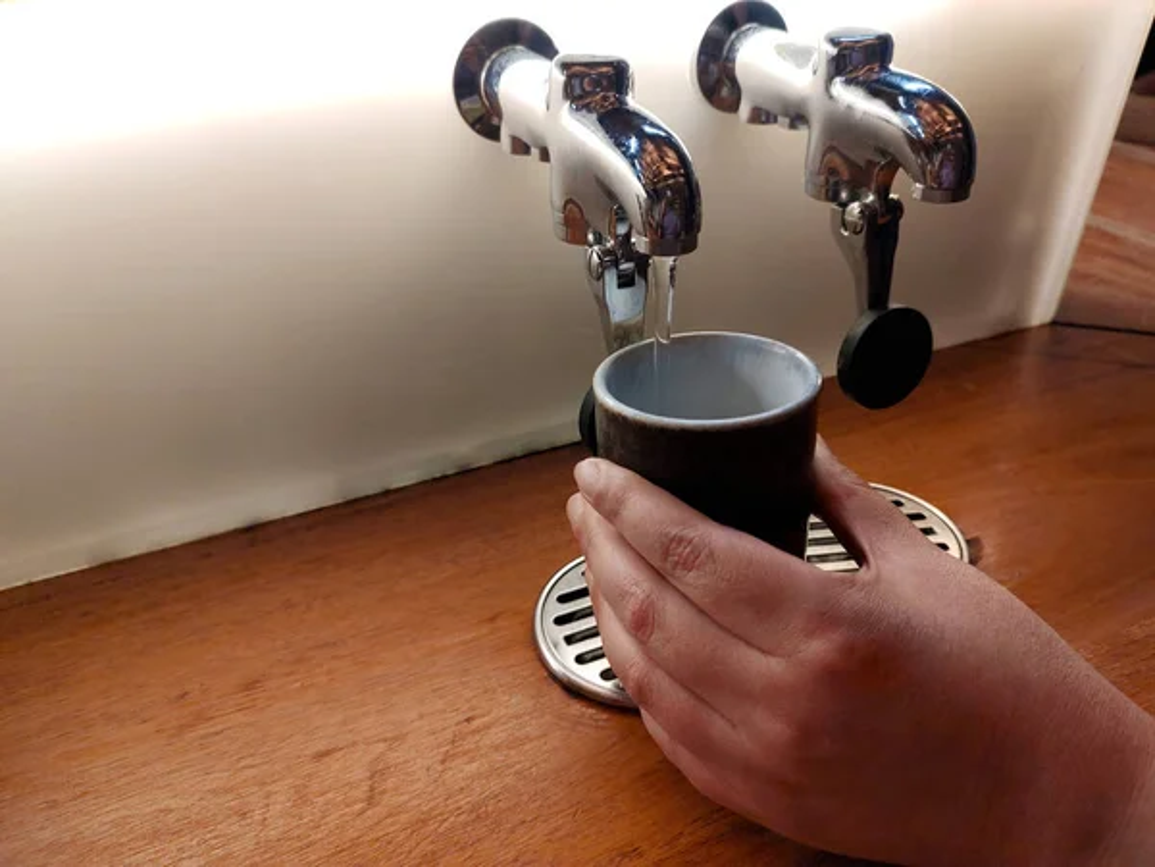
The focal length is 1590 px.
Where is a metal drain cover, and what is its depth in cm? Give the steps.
Position in the image: (580, 625)
Endpoints: (538, 648), (946, 517)
Size in pixels = √((946 - 538)² + (648 - 517)²) = 429 px
Physical size ≈ 17.0 cm
Distance from the camera = focal length · physical size / size in pixels = 1590 · 17.0 / 429 = 63.0 cm
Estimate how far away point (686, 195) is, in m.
0.528
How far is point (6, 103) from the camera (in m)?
0.588
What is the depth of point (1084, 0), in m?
0.803
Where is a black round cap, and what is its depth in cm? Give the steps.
Position in the image: (884, 357)
Endpoints: (853, 399), (917, 311)
Size in pixels = √((917 - 853)² + (399 - 311)²) = 109 px
Physical size ≈ 4.3 cm
Distance from the camera = focal length · physical size / size in pixels = 1590 · 4.3 / 109 = 62.7 cm
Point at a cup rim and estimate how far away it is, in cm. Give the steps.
Position in the image: (709, 422)
Endpoints: (593, 392), (821, 382)
Size in pixels = √((821 - 593)² + (392 - 382)²) = 228 px
Physical size ≈ 7.3 cm
Distance from the camera = focal length · physical size / size in pixels = 1590 · 7.3 / 228 = 50.9 cm
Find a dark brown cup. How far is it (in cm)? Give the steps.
Position in the image: (717, 428)
Endpoints: (605, 361), (813, 486)
Size in pixels = √((813 - 605)² + (486 - 361)²) = 243 px
Physical size ≈ 7.7 cm
Distance from the camera = focal length · physical size / size in pixels = 1590 · 7.7 / 243 = 50.4 cm
